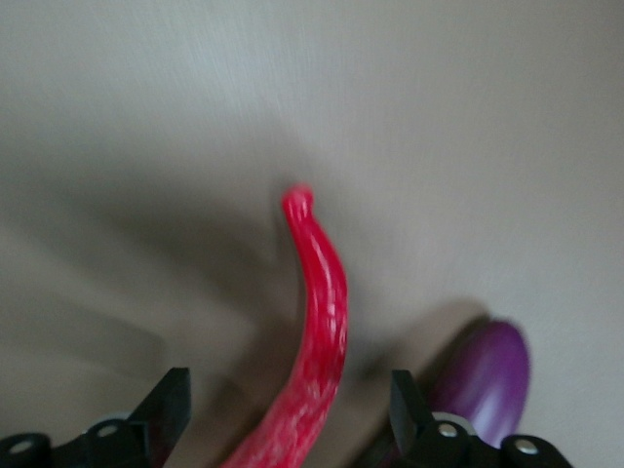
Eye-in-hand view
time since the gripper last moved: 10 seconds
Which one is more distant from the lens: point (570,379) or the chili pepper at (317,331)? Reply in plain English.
Point (570,379) lies farther out.
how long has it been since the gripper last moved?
10 seconds
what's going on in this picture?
a curved red chili pepper and a purple eggplant lie on a plain greyish surface, with black gripper fingers at the bottom edge.
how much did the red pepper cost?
can't tell from the photo
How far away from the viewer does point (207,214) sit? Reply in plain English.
Looks like 14.0 cm.
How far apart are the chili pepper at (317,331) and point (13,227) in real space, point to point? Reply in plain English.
They're about 11.3 cm apart.
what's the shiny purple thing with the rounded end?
looks like an eggplant
